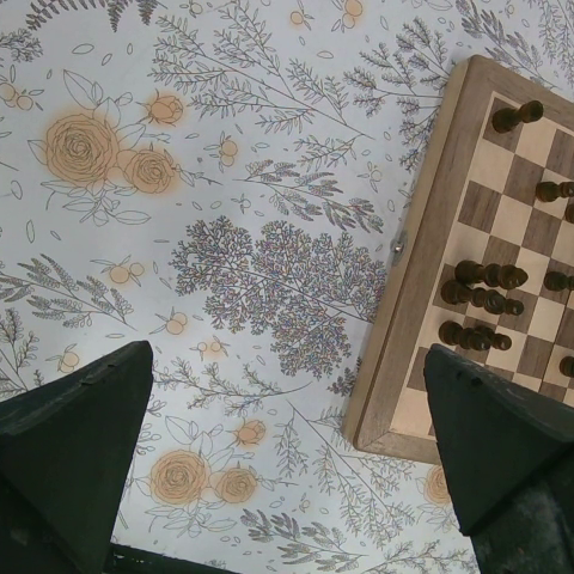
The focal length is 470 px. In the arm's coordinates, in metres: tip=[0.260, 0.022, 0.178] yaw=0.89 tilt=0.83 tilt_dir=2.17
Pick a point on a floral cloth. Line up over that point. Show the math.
Floral cloth: pixel (178, 176)
Spot straight below the gripper: (211, 299)
Offset right in the image: about -0.021 m
Offset up in the image: about 0.080 m
Image right, in the arm's axes = (cos(yaw), sin(yaw)) = (cos(0.89), sin(0.89)) = (0.629, 0.777)
Image up, in the arm's axes = (-sin(yaw), cos(yaw)) = (-0.777, 0.629)
Move = offset right * image right + offset up * image up = -0.021 * (0.629, 0.777) + 0.080 * (-0.777, 0.629) = (-0.075, 0.034) m
Target = tip + move = (0.260, 0.022) + (-0.075, 0.034) = (0.185, 0.056) m
Distance to move = sqrt((-0.075)^2 + 0.034^2) = 0.082 m
Lined up to begin with (within 0.02 m)? 0.082 >= 0.02, so no
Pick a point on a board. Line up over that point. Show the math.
Board: pixel (476, 212)
Spot straight below the gripper: (211, 299)
Offset right in the image: about 0.185 m
Offset up in the image: about 0.062 m
Image right, in the arm's axes = (cos(yaw), sin(yaw)) = (cos(0.89), sin(0.89)) = (0.629, 0.777)
Image up, in the arm's axes = (-sin(yaw), cos(yaw)) = (-0.777, 0.629)
Move = offset right * image right + offset up * image up = 0.185 * (0.629, 0.777) + 0.062 * (-0.777, 0.629) = (0.068, 0.183) m
Target = tip + move = (0.260, 0.022) + (0.068, 0.183) = (0.328, 0.205) m
Distance to move = sqrt(0.068^2 + 0.183^2) = 0.195 m
Lined up to begin with (within 0.02 m)? 0.195 >= 0.02, so no
